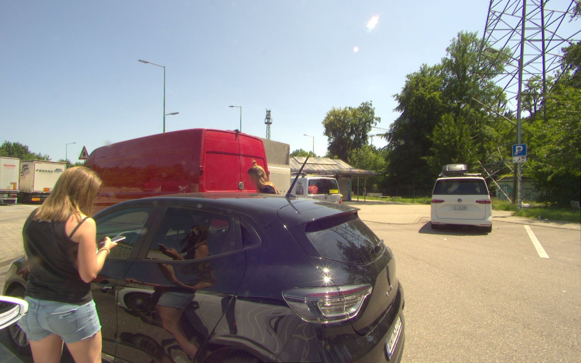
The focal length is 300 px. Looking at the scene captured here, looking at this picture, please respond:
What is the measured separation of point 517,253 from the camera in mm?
6798

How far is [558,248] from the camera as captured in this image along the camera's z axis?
24.6 feet

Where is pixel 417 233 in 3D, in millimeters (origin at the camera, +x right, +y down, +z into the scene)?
(4277, 1508, 10019)

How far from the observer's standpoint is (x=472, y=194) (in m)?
9.78

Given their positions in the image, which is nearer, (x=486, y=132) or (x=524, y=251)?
(x=524, y=251)

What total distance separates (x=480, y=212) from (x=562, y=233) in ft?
10.4

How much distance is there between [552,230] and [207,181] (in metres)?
12.5

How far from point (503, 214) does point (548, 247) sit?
35.3ft

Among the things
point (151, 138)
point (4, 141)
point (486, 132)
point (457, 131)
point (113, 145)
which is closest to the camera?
point (151, 138)

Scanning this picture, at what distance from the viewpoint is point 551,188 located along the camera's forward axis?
2811 cm

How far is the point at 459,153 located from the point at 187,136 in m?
32.3

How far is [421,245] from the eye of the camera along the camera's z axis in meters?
7.91

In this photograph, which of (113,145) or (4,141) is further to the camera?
(4,141)

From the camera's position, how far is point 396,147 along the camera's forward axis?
5542 cm

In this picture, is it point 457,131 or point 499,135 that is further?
point 499,135

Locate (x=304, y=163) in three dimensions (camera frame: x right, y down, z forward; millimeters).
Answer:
(1416, -2271, 30292)

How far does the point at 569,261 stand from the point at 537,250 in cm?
108

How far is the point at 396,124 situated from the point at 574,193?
30779 mm

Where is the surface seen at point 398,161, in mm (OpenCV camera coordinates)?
(19305, -4376, 53259)

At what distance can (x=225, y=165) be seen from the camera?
5287 millimetres

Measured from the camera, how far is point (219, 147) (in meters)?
5.21

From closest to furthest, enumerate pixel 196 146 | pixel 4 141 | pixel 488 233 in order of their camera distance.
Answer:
pixel 196 146 → pixel 488 233 → pixel 4 141

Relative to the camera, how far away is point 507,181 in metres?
37.0
